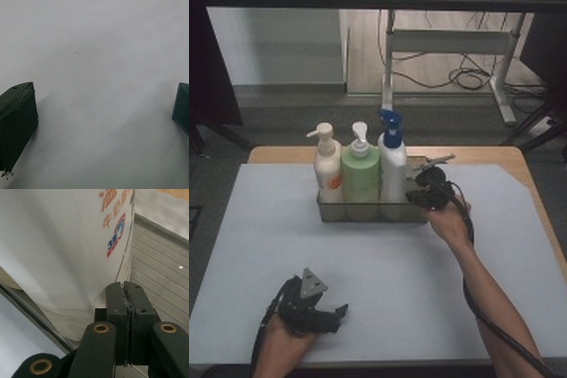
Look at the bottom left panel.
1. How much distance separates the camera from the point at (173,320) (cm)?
roughly 15.2 centimeters
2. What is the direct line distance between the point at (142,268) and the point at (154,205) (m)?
roughly 0.065 meters
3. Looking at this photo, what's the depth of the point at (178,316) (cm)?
roughly 15.3 centimeters
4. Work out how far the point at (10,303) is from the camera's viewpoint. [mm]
roughly 177 millimeters
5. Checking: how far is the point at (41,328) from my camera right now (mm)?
roughly 163 millimeters
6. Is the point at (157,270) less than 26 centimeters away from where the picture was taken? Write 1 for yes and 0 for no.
1
